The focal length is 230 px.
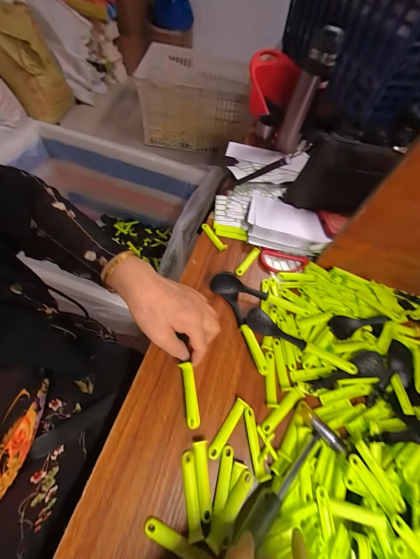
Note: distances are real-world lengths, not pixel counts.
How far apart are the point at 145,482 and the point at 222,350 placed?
0.18 metres

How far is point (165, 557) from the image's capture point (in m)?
0.23

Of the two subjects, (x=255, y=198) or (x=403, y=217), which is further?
(x=255, y=198)

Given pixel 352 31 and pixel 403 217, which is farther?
pixel 352 31

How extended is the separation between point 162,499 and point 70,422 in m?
0.15

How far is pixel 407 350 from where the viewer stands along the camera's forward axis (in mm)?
371

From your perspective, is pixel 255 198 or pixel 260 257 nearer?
pixel 260 257

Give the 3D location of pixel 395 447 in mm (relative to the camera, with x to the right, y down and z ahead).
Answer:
(246, 223, 300)

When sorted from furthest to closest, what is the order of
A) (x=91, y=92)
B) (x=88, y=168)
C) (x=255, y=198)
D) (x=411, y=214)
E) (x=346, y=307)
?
(x=91, y=92) > (x=88, y=168) > (x=255, y=198) > (x=346, y=307) > (x=411, y=214)

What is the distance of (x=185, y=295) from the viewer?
0.963 feet

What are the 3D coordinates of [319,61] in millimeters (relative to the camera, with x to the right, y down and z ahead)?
(238, -474, 490)

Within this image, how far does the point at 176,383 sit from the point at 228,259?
0.23m

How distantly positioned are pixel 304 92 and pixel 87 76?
7.703 feet

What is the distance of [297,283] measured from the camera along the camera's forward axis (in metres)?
0.42

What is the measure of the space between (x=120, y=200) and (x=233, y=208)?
83.9 centimetres

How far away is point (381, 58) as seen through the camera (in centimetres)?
69.4

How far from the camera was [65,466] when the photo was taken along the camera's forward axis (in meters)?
0.28

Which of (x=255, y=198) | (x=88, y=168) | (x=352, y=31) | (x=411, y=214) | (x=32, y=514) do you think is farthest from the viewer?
(x=88, y=168)

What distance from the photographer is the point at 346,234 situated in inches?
14.52

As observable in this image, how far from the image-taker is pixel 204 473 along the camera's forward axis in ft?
0.89

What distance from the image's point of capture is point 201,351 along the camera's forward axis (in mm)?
304

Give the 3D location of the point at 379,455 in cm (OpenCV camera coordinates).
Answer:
(22.1, 22.9, 29.5)

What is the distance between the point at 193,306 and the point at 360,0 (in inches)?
47.79
